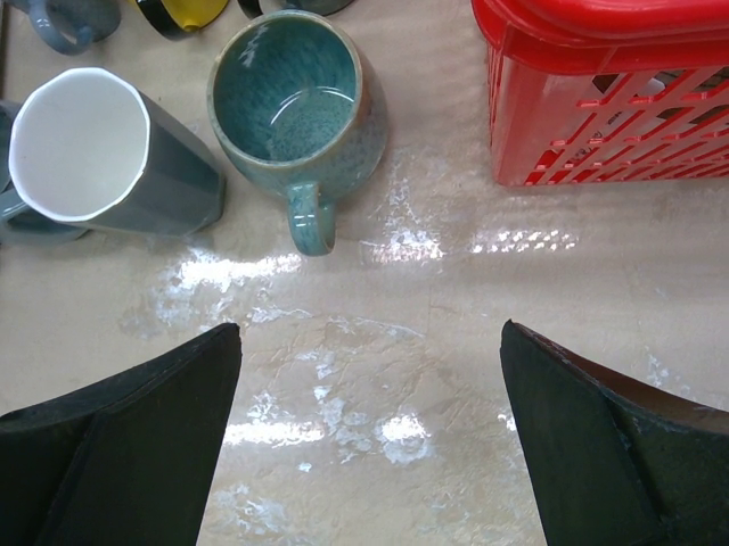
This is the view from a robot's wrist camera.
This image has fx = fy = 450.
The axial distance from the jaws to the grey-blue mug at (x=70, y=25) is 0.259 meters.
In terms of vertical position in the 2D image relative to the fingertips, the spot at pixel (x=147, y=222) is further up.
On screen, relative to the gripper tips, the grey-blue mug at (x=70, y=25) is higher.
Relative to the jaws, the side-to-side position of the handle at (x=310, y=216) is 0.035 meters to the left.
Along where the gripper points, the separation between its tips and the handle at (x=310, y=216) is 0.110 meters.
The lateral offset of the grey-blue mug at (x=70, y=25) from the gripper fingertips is 0.215 meters to the left.
